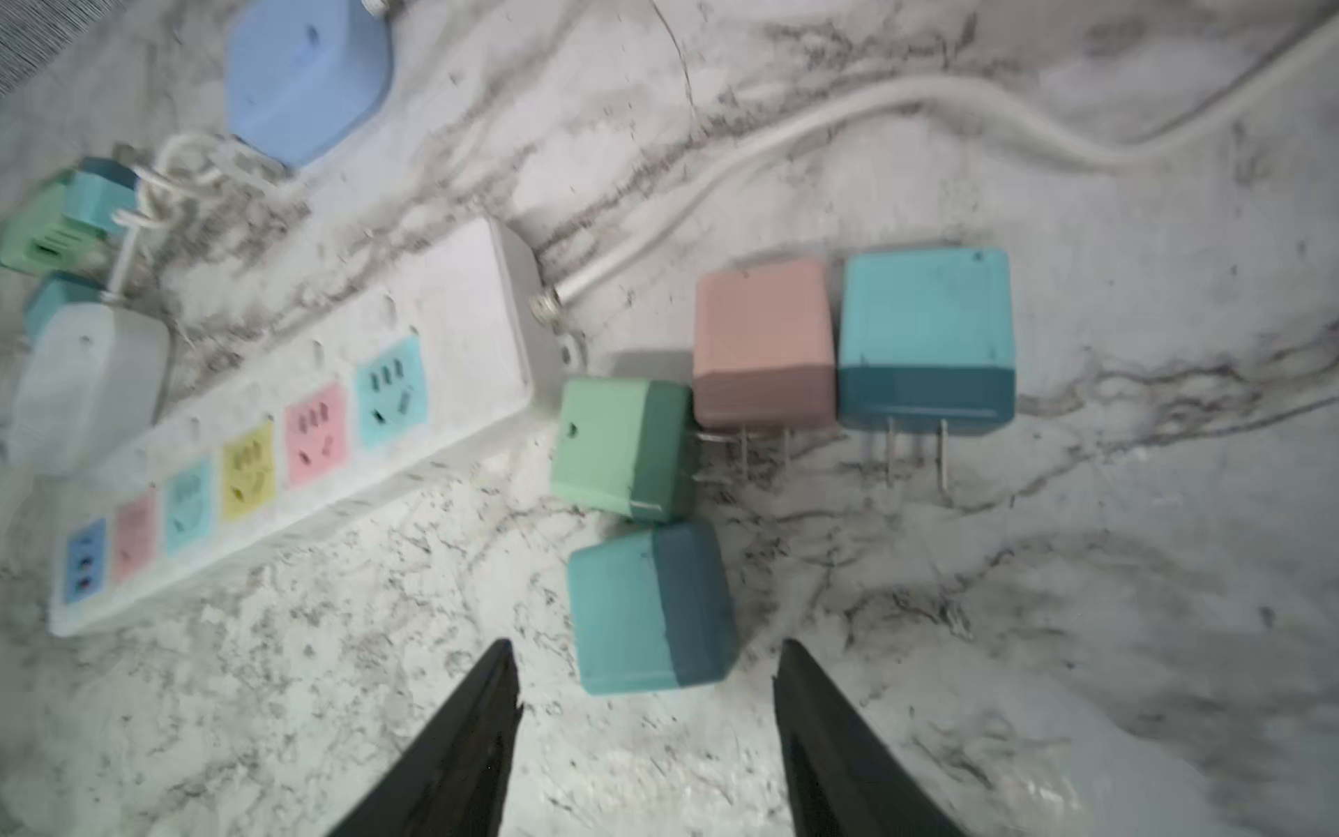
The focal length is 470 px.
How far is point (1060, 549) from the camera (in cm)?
12.9
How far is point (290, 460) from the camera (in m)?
0.201
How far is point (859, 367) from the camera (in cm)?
13.3
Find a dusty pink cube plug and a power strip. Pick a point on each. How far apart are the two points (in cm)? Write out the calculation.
Dusty pink cube plug: at (764, 358), depth ≈ 14.3 cm
Power strip: at (425, 370), depth ≈ 18.2 cm
Offset across the image ≈ 12.3 cm
Depth offset = 18.2 − 14.3 = 3.9 cm
Straight-line distance = √(offset across the image² + depth offset²) = √(12.3² + 3.9²) = 12.9 cm
